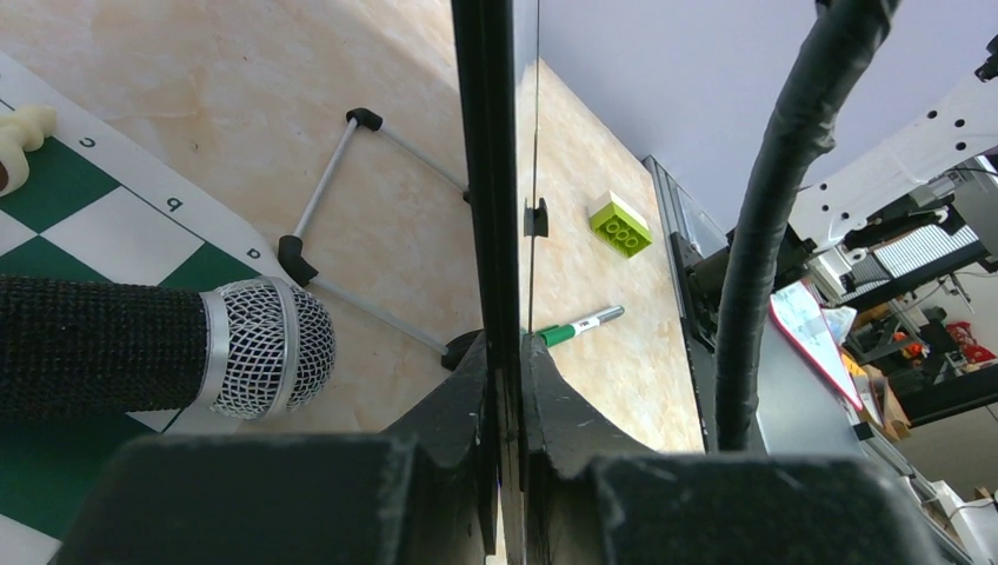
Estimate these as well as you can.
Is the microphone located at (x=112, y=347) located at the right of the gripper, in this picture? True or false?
False.
